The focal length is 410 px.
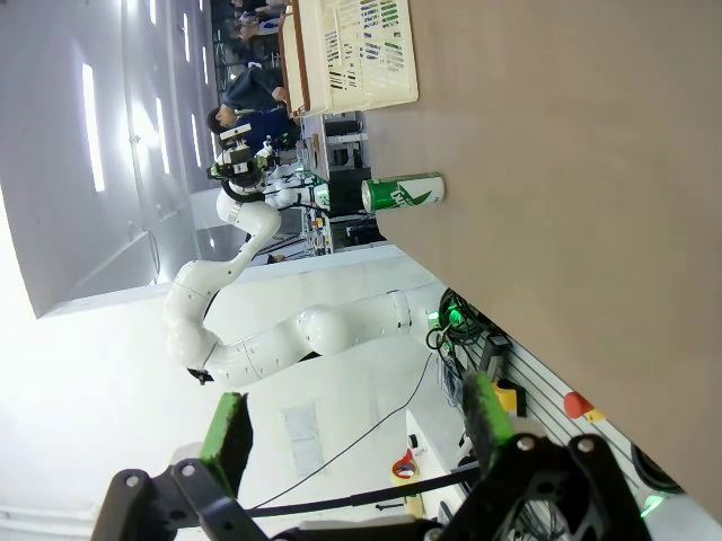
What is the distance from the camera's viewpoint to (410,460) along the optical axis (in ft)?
4.152

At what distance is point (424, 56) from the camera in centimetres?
61.7

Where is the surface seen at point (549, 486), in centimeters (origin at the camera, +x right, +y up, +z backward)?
(5.1, -5.6, -9.2)

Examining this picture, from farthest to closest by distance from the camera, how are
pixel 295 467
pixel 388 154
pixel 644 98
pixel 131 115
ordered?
pixel 131 115, pixel 295 467, pixel 388 154, pixel 644 98

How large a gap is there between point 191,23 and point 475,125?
6466 millimetres

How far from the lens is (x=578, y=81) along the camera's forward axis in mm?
313

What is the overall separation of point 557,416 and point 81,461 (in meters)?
2.660

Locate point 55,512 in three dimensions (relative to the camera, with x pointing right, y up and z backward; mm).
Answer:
(-2284, -1753, -2055)

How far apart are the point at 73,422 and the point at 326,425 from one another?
154.7cm

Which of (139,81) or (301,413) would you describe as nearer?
(301,413)

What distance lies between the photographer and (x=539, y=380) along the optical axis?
70.1 centimetres

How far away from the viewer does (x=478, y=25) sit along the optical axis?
1.443 feet

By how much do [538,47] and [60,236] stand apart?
271.5cm

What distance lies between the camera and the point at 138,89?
3.502 metres

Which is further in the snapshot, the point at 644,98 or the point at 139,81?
the point at 139,81

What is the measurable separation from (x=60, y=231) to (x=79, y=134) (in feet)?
2.698

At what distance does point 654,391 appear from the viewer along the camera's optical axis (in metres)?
0.286

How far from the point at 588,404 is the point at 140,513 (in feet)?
1.685

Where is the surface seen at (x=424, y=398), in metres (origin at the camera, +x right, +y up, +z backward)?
(0.210, -0.390, -1.278)

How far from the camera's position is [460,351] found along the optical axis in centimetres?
100.6

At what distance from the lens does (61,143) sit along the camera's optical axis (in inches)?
82.43

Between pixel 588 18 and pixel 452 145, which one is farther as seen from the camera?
pixel 452 145

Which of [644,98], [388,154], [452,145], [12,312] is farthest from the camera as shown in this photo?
[12,312]
